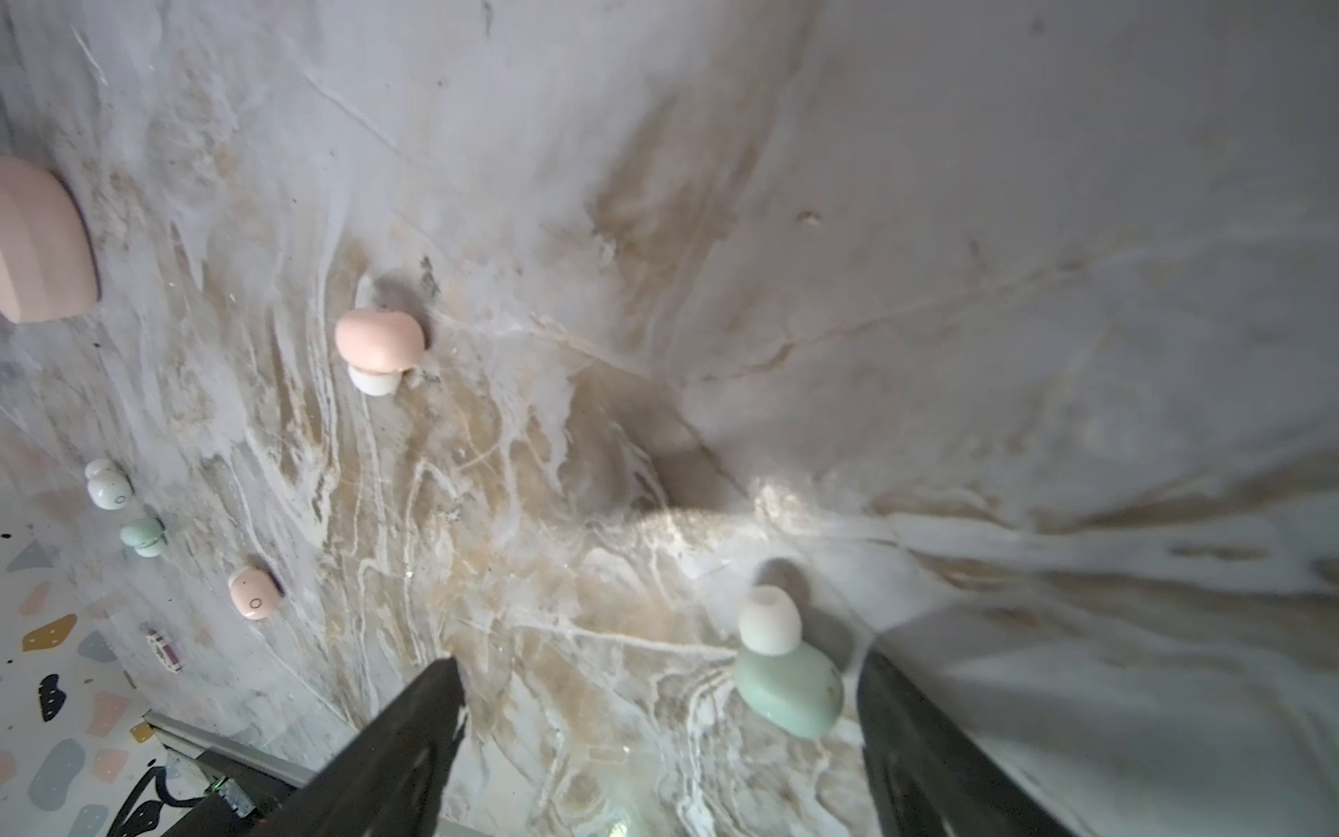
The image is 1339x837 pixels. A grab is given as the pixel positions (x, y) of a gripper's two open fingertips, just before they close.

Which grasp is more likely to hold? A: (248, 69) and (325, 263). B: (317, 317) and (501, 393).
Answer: B

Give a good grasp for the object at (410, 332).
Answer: [[363, 255], [430, 427]]

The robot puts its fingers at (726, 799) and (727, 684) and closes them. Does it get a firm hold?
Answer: No

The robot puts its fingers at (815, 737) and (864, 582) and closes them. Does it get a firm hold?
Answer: Yes

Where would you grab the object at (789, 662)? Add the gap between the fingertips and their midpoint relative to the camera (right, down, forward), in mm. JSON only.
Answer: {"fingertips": [[699, 666], [900, 624]], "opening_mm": 48, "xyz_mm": [26, 46, 98]}

